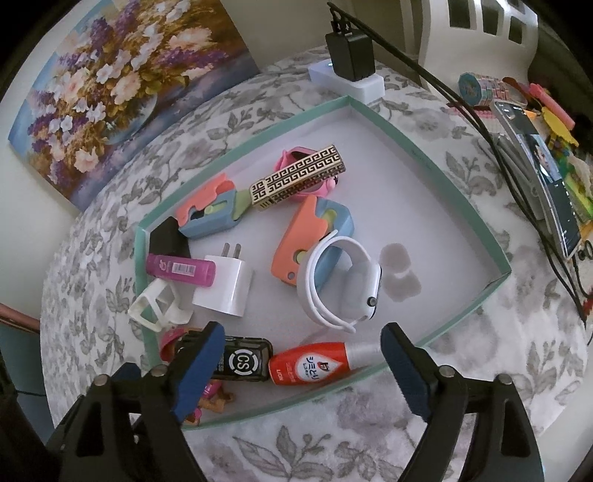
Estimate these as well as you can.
When the power strip at <367, 88> and the white watch at <345, 285> are compared by distance to the camera, the closer is the white watch.
In this photo, of the red tube at <318, 364> and the pink tube at <182, 269>, the more distant one is the pink tube.
As for the gold patterned bar at <296, 178> and the black toy car at <241, 364>, the farther away is the gold patterned bar.
A straight line from the gold patterned bar at <296, 178> to the teal-rimmed tray at <426, 159> would be 11 centimeters long.
A string stretched from the white clip at <155, 307> to the white watch at <345, 285> would measure 15 centimeters.
